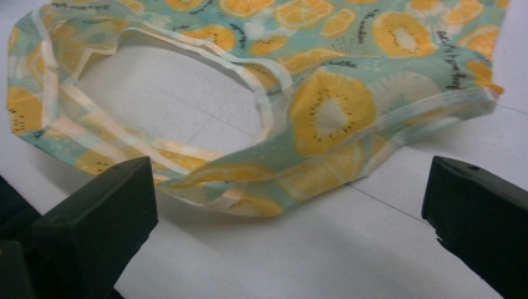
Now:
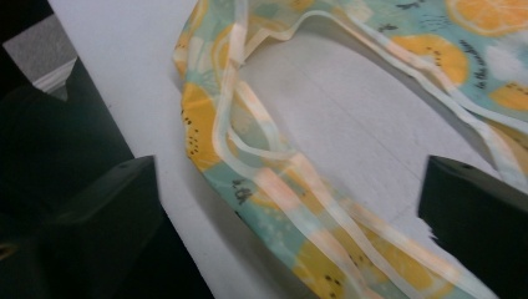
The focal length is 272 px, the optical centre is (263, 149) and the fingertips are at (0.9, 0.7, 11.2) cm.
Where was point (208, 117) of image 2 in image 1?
[35, 107]
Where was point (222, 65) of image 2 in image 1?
[41, 71]
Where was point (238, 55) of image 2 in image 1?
[51, 61]
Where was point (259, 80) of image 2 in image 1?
[94, 84]
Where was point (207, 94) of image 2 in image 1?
[30, 92]
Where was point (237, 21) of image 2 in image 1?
[43, 39]
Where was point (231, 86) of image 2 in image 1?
[54, 86]
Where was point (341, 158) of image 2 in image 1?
[153, 116]
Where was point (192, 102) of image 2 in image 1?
[17, 99]
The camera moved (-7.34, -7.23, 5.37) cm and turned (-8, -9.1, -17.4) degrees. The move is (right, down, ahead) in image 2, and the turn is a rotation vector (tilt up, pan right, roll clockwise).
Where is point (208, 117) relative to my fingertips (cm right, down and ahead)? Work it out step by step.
Match in image 1: (35, 107)
Lens distortion: small
Corrected for the turn = (35, 107) rotated by (8, 9.1, 17.4) degrees = (118, 17)
Disparity in y = 17 − 117 = -100 px
Pixels from centre = 17 − 149 = -132 px
Depth = (focal length × move down − pixels from centre × move ahead) ÷ disparity = (272 × (-7.23) − (-132) × 5.37) ÷ (-100) = (-1966.56 − (-708.84)) ÷ (-100) = -1257.72 ÷ (-100) = 12.6 cm
Right of the camera = (x − centre x) × depth ÷ focal length = (208 − 263) × 12.6 ÷ 272 = -2.5 cm
Down from the camera = (y − centre y) × depth ÷ focal length = (117 − 149) × 12.6 ÷ 272 = -1.5 cm
From the fingertips = (right, down, depth) − fingertips = (-2.5, -1.5, 12.6) − (0.9, 0.7, 11.2) = (-3.4, -2.2, 1.4) cm
If I closed now, would that point be between the fingertips? no
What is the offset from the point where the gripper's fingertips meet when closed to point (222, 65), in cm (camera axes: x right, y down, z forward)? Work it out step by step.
Match in image 1: (41, 71)
Lens distortion: small
Corrected for the turn = (41, 71) rotated by (8, 9.1, 17.4) degrees = (130, -17)
Disparity in x = 130 − 222 = -92 px
Pixels from centre = 130 − 263 = -133 px
Depth = (focal length × move right − pixels from centre × move ahead) ÷ disparity = (272 × (-7.34) − (-133) × 5.37) ÷ (-92) = (-1996.48 − (-714.21)) ÷ (-92) = -1282.27 ÷ (-92) = 13.9 cm
Right of the camera = (x − centre x) × depth ÷ focal length = (222 − 263) × 13.9 ÷ 272 = -2.1 cm
Down from the camera = (y − centre y) × depth ÷ focal length = (65 − 149) × 13.9 ÷ 272 = -4.3 cm
From the fingertips = (right, down, depth) − fingertips = (-2.1, -4.3, 13.9) − (0.9, 0.7, 11.2) = (-3.0, -5.0, 2.7) cm
If I closed now, would that point be between the fingertips? no
